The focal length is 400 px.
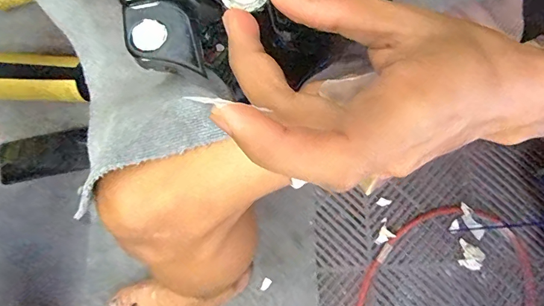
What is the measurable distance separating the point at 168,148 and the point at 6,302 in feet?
2.185

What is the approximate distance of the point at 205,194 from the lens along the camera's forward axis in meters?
0.277

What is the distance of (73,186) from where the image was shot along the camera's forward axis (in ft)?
2.540

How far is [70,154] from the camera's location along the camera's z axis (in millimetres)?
779

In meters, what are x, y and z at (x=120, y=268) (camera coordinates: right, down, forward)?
(-0.260, 0.199, 0.739)

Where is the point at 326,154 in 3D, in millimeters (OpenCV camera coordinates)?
(17, 0, 119)

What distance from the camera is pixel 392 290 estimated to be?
2.309 ft

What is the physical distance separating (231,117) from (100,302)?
2.356ft

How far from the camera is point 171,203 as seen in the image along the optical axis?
270 mm

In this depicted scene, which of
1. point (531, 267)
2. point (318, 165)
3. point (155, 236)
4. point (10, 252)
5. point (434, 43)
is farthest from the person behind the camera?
point (10, 252)

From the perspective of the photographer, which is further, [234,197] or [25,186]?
[25,186]

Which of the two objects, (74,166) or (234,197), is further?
(74,166)

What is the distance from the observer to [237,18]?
0.166 m

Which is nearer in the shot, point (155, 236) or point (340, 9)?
point (340, 9)

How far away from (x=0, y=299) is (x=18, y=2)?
21.60 inches

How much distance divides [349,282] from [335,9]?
0.624m

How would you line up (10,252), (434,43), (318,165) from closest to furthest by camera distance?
1. (318,165)
2. (434,43)
3. (10,252)

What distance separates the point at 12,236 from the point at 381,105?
833 mm

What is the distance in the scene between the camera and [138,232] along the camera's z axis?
0.277 meters

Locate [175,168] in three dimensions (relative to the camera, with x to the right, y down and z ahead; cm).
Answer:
(-6.1, 0.9, 26.7)

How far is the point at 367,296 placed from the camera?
70.2cm

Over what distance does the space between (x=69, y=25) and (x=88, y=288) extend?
51.5 centimetres

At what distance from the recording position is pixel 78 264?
75.4 cm
